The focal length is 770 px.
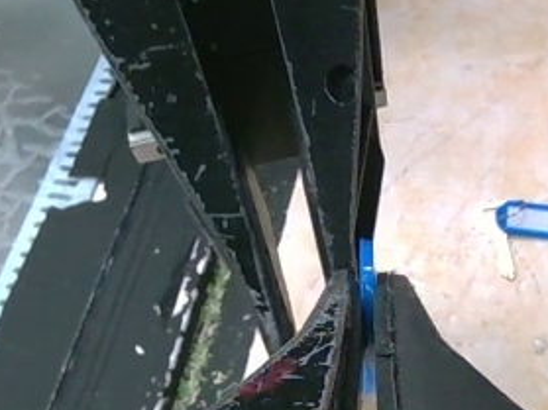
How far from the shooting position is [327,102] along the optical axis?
17.9cm

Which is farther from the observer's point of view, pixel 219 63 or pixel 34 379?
pixel 34 379

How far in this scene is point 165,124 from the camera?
183 millimetres

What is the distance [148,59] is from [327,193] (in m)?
0.051

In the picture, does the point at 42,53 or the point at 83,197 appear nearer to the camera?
the point at 83,197

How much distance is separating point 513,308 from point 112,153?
0.284 meters

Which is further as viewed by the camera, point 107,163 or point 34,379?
point 107,163

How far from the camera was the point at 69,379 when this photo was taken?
0.465 meters

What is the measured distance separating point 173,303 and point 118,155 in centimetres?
11.8

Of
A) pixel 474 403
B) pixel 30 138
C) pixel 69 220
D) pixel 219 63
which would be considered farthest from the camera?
pixel 30 138

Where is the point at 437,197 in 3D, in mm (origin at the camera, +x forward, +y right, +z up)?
(480, 103, 5)

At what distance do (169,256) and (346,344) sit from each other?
389mm

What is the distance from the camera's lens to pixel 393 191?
0.488 m

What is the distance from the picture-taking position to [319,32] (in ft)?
0.561

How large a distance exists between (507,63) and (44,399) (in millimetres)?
363

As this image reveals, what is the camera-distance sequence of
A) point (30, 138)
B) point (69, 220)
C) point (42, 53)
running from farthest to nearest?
1. point (42, 53)
2. point (30, 138)
3. point (69, 220)

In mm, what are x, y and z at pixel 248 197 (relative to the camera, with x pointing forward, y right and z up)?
(191, -6, 2)

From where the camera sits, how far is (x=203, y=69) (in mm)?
179

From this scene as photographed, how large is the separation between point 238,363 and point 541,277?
18.5 centimetres

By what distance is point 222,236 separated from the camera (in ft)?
0.625

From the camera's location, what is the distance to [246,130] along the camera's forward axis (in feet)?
0.737

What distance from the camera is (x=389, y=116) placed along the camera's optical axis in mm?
517

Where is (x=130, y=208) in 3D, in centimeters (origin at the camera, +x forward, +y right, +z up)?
(51.7, -9.0, -0.2)
